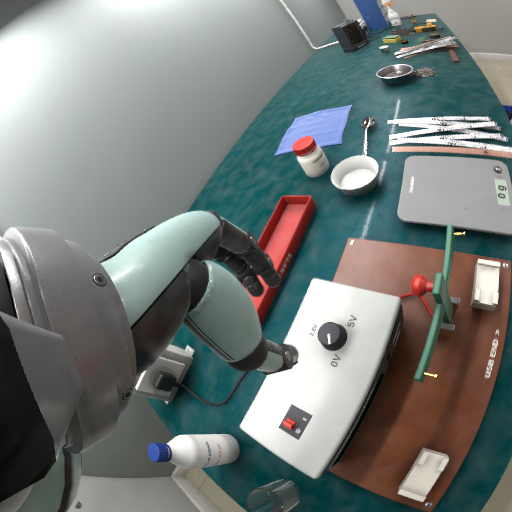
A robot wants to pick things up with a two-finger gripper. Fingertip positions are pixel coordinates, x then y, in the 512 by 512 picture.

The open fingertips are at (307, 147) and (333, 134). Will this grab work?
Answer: No

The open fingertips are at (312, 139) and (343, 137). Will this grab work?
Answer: No

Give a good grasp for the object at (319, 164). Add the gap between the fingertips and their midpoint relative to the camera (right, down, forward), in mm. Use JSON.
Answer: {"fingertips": [[294, 161], [323, 145]], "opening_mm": 80, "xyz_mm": [123, -237, 514]}

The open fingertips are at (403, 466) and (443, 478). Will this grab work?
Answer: Yes

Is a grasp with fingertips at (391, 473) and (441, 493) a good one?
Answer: Yes

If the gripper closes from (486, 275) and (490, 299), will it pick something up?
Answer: No

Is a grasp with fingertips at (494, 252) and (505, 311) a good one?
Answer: No

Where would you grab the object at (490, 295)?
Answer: [[466, 283], [502, 290]]

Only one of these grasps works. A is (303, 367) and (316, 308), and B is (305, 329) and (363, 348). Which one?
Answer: B

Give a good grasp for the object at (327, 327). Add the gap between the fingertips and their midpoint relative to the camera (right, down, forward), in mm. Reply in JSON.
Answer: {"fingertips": [[319, 355], [348, 319]], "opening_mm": 50, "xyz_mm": [85, 89, 242]}

